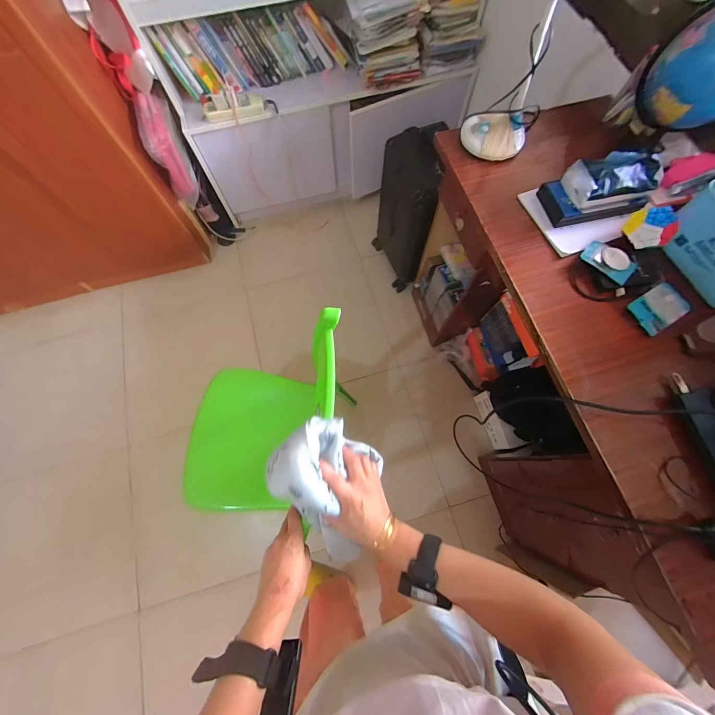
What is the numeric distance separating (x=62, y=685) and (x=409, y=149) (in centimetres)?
217.1

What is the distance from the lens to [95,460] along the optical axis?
128.9 centimetres

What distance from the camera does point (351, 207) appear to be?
164.5 cm

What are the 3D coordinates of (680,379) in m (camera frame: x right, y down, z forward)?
(0.602, 0.040, 0.571)

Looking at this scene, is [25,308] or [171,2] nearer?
[171,2]

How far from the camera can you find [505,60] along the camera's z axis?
43.30 inches

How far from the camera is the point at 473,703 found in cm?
22.8

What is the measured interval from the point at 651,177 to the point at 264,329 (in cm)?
136.5

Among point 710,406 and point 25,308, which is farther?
point 25,308

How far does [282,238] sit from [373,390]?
97.6cm

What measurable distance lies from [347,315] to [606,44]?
3.784 ft

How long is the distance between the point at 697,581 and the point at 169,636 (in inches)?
58.58

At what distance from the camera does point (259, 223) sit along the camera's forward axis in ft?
5.42

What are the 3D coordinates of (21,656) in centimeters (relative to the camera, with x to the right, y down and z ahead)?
(-116.3, 103.4, 106.0)

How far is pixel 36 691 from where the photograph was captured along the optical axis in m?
1.04

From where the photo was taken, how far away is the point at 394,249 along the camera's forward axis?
1383 millimetres

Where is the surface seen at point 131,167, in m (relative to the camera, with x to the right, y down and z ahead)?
(-0.793, -0.667, 1.073)

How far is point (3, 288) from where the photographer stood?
4.953ft

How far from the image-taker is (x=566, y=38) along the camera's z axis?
2.850 feet

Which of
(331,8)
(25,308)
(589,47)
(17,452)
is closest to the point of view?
(589,47)

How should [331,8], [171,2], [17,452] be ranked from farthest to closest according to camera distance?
[17,452] > [331,8] > [171,2]

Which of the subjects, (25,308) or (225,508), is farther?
(25,308)

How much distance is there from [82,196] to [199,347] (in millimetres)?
706
